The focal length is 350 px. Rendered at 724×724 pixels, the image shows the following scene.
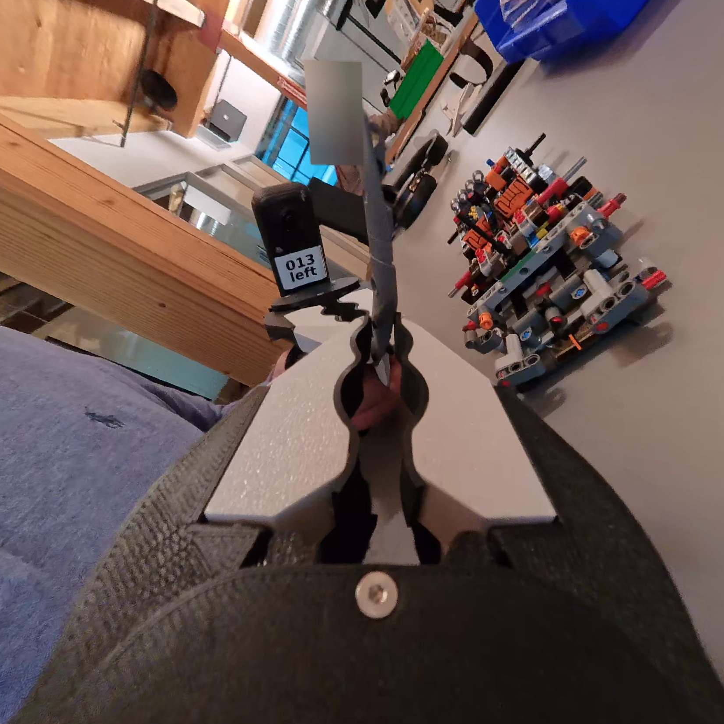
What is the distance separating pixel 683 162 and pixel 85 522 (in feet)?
1.22

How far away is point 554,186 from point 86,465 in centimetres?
33.9

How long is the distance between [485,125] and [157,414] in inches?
22.26

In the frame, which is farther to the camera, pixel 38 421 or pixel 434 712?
pixel 38 421

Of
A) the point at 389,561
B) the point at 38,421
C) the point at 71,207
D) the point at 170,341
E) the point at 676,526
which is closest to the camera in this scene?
the point at 676,526

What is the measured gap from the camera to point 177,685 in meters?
0.04

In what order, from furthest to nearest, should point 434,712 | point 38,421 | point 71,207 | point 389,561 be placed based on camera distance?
point 71,207 → point 38,421 → point 389,561 → point 434,712

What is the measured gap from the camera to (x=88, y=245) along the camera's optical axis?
0.58m

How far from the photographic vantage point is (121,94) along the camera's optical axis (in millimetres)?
4012

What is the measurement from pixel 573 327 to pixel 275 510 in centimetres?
16.1

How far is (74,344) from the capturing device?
303.4 centimetres

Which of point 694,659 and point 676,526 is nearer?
point 694,659

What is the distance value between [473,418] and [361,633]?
0.164 ft

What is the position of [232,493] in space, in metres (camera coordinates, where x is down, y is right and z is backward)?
(0.025, -0.024, -0.069)

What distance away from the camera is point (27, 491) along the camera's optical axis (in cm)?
21.7

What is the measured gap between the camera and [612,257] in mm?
153

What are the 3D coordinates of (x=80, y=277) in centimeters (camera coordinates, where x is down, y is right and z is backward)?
(-14.2, -46.2, -60.9)

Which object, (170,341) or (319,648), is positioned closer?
(319,648)

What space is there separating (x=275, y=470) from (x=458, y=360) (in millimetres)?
59

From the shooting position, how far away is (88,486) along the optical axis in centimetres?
23.4

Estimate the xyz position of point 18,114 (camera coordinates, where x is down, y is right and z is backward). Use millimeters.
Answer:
(-1914, -2626, -2821)

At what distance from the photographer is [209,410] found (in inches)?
17.01

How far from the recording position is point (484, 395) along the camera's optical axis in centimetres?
9.0
